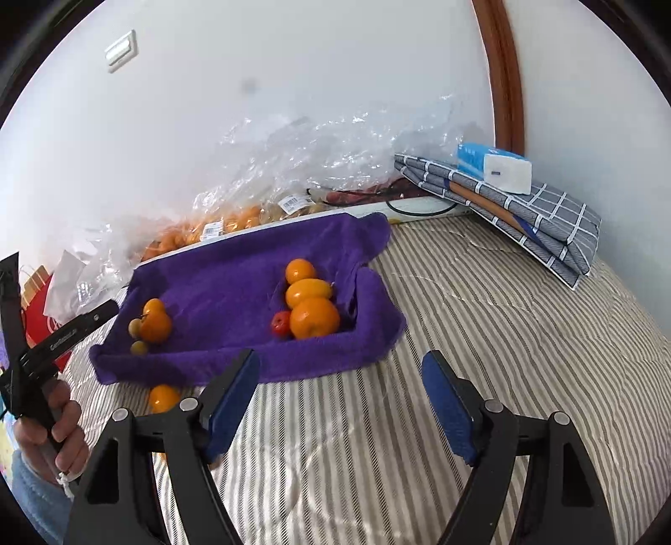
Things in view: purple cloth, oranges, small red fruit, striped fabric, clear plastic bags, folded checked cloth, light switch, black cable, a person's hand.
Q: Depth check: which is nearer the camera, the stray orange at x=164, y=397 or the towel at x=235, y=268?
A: The stray orange.
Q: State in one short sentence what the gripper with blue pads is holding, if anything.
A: The gripper is open and isn't holding anything.
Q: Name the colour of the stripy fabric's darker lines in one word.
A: Grey
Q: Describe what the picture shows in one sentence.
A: An open black gripper with blue pads is over a striped fabric surface, facing a purple cloth with several orange fruits and a small red one on it, with clear plastic bags and a folded checked cloth behind and a person's hand at the left.
